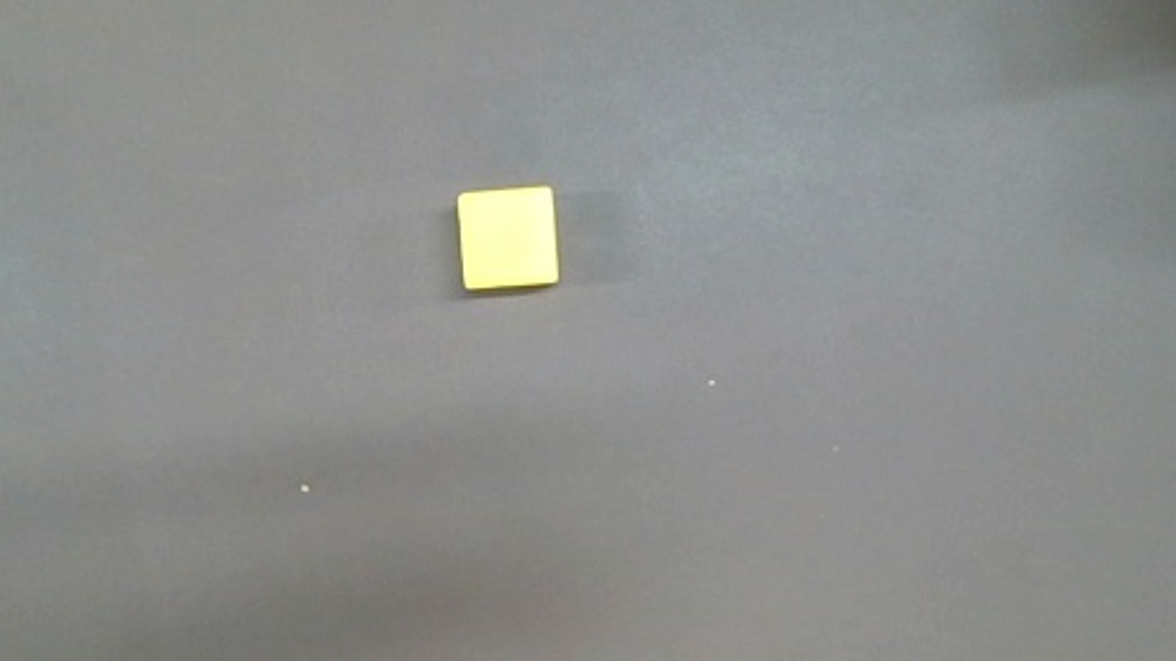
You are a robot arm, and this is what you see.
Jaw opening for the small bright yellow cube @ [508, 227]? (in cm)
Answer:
5.0cm.
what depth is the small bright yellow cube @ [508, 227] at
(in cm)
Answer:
51.7cm.
